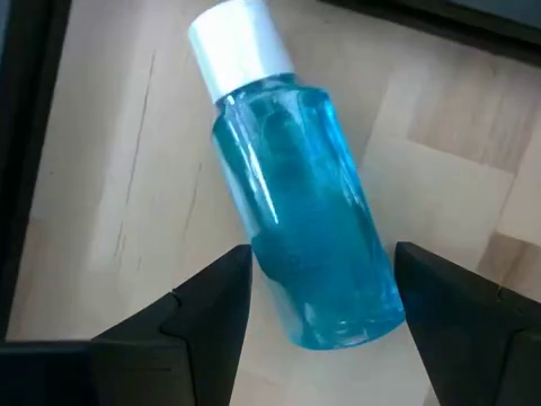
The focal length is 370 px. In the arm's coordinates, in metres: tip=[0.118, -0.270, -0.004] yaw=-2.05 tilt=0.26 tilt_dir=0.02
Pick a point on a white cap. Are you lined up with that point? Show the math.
White cap: at (239, 47)
Where the gripper would land: (330, 263)
Offset right in the image ≈ -0.023 m
Offset up in the image ≈ 0.057 m
Image right, in the arm's axes = (cos(yaw), sin(yaw)) = (cos(-2.05), sin(-2.05)) = (-0.461, -0.887)
Image up, in the arm's axes = (-sin(yaw), cos(yaw)) = (0.887, -0.461)
Move = offset right · image right + offset up · image up = -0.023 · (-0.461, -0.887) + 0.057 · (0.887, -0.461) = (0.061, -0.006) m
Target = tip + move = (0.118, -0.270) + (0.061, -0.006) = (0.179, -0.276) m
Distance to move = √(0.061² + (-0.006)²) = 0.061 m
Lined up (within 0.02 m)? 0.061 ≥ 0.02, so no
